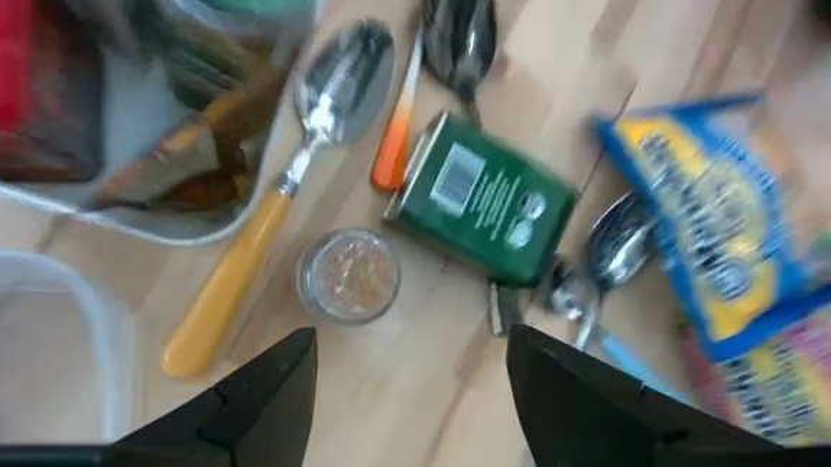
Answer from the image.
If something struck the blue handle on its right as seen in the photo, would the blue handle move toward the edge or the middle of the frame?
The middle.
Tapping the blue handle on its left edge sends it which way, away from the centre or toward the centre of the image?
Away from the centre.
